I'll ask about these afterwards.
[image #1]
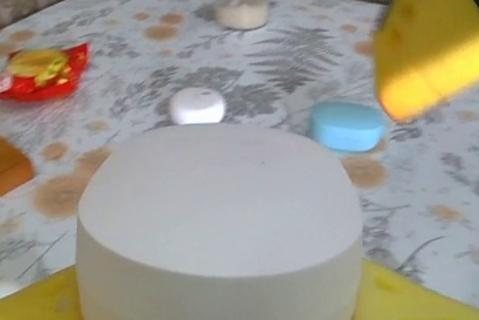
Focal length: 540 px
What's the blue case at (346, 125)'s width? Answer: 5.7 cm.
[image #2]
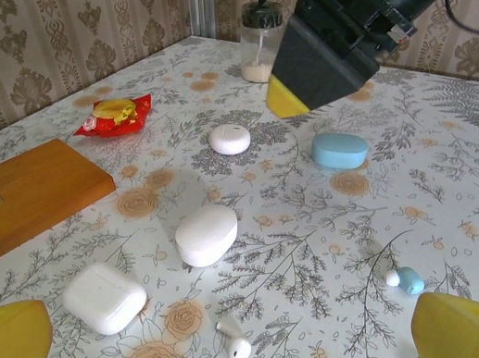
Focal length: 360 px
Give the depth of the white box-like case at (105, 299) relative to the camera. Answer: 25.5 cm.
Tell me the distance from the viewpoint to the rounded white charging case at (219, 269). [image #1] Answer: 5.6 cm.
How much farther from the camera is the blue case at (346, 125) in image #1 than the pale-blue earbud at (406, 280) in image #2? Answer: 14.7 cm.
